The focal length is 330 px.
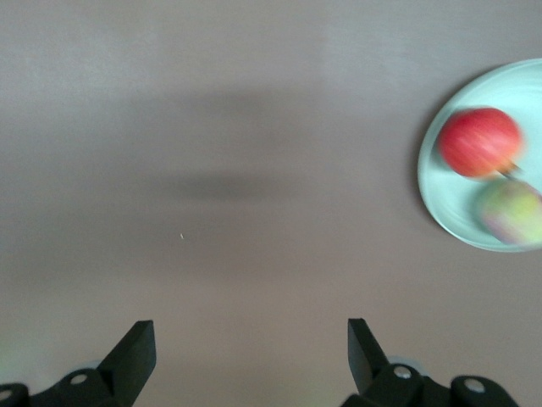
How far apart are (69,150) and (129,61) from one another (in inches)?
6.50

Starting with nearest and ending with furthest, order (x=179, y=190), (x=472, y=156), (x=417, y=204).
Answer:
(x=472, y=156)
(x=417, y=204)
(x=179, y=190)

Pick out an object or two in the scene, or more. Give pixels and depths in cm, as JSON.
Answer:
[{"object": "pale green plate", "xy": [449, 212], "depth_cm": 42.5}, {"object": "peach-like fruit", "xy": [511, 212], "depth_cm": 36.4}, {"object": "red apple-like fruit", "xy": [479, 142], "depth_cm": 33.8}]

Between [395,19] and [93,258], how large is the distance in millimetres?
556

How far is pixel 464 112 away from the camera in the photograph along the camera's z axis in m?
0.358

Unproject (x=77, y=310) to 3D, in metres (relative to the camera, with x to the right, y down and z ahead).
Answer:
(-0.354, 0.192, 0.588)

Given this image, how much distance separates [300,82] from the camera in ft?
1.319

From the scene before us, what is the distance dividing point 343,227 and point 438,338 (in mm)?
241

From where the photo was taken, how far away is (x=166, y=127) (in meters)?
0.445

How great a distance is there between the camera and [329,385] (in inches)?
22.46

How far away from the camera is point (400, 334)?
0.513m

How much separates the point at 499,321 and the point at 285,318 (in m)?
0.319

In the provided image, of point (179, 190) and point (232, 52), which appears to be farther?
point (179, 190)

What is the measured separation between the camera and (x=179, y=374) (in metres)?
0.611

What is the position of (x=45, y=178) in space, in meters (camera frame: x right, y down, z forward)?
(-0.350, -0.041, 0.499)

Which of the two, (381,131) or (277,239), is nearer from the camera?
(381,131)

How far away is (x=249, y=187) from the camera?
18.11 inches

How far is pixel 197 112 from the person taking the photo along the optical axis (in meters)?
0.432
